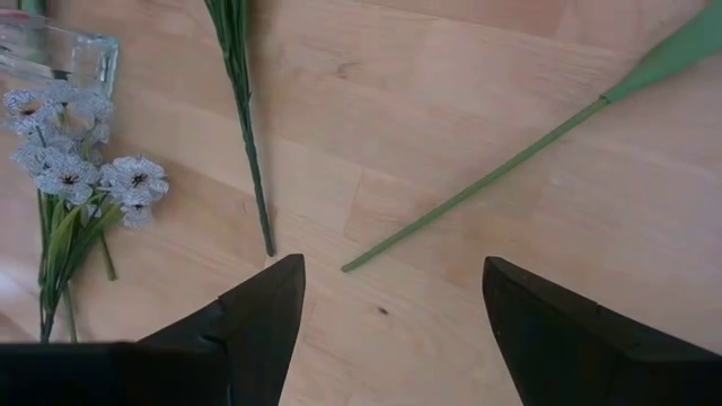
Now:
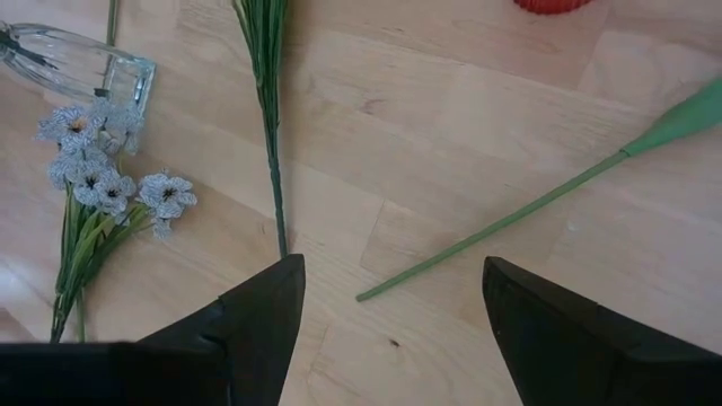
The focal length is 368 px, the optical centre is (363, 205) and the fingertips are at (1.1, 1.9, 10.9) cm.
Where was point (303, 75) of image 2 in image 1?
[272, 42]
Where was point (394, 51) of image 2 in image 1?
[364, 9]
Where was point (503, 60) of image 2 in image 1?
[478, 11]
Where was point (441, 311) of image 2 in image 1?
[428, 276]
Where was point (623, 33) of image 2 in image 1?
out of view
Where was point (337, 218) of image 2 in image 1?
[318, 189]
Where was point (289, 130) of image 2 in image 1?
[262, 101]
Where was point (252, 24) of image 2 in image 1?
out of view
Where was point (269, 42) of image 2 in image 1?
[232, 9]
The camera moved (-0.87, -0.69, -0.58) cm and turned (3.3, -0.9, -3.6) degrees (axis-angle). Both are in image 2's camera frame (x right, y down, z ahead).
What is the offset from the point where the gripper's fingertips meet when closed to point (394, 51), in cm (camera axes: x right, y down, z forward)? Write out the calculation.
In image 1: (364, 9)
Lens distortion: small
Without the rotation = (364, 9) rotated by (-3.3, 0.9, 3.6) degrees = (381, 36)
Shift in y = 36 − 51 = -15 px
Pixels from centre = 36 − 205 = -169 px
Depth = (focal length × move down − pixels from centre × move ahead) / shift = (368 × (-0.69) − (-169) × (-0.58)) / (-15) = (-253.92 − 98.02) / (-15) = -351.94 / (-15) = 23.5 cm
Right of the camera = (x − centre x) × depth / focal length = (394 − 363) × 23.5 / 368 = 2.0 cm
Down from the camera = (y − centre y) × depth / focal length = (51 − 205) × 23.5 / 368 = -9.8 cm
From the fingertips = (right, down, depth) − fingertips = (2.0, -9.8, 23.5) − (1.1, 1.9, 10.9) = (0.9, -11.7, 12.6) cm
Between the fingers? no
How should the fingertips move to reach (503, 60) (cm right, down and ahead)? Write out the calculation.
In image 1: (478, 11)
Lens distortion: small
Without the rotation = (478, 11) rotated by (-3.3, 0.9, 3.6) degrees = (492, 44)
Shift in y = 44 − 60 = -16 px
Pixels from centre = 44 − 205 = -161 px
Depth = (focal length × move down − pixels from centre × move ahead) / shift = (368 × (-0.69) − (-161) × (-0.58)) / (-16) = (-253.92 − 93.38) / (-16) = -347.3 / (-16) = 21.7 cm
Right of the camera ≈ 8.4 cm
Down from the camera ≈ -8.6 cm
From the fingertips = (right, down, depth) − fingertips = (8.4, -8.6, 21.7) − (1.1, 1.9, 10.9) = (7.3, -10.5, 10.8) cm
Between the fingers? no
